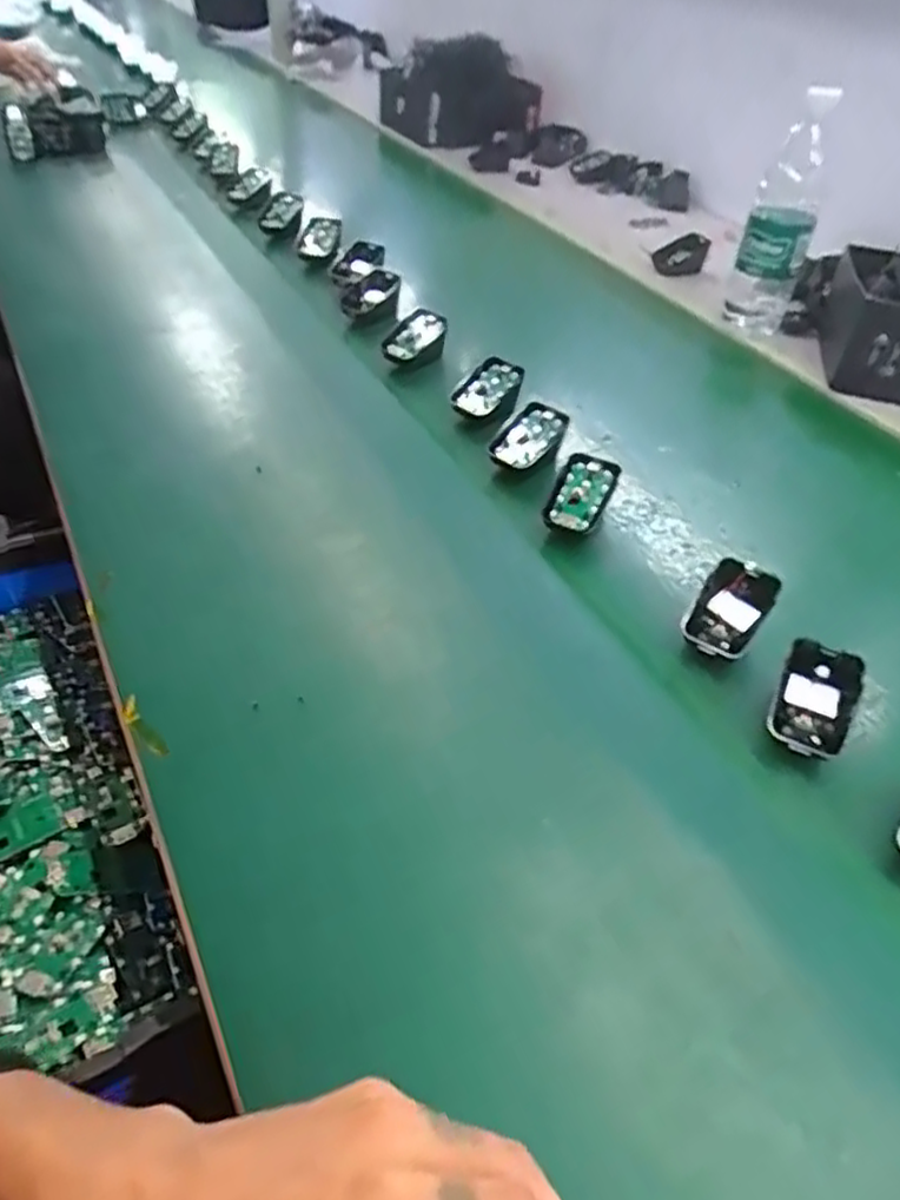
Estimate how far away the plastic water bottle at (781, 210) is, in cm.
80.0
